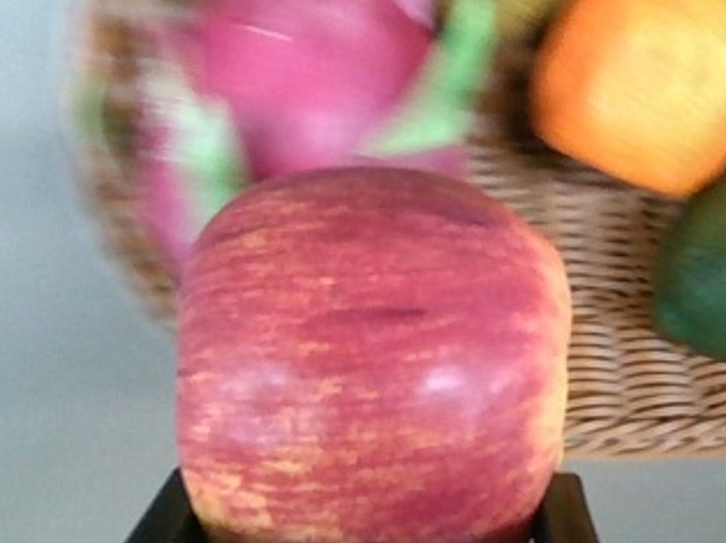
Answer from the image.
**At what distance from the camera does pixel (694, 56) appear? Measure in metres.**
It's roughly 0.258m from the lens.

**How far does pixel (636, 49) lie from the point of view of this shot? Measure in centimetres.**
Looks like 25.9cm.

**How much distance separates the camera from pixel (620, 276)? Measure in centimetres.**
Depth: 33.9cm.

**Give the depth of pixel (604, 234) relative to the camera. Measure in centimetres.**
That's 34.0cm.

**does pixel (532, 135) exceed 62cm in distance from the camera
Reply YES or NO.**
NO

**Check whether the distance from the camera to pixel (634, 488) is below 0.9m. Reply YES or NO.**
YES

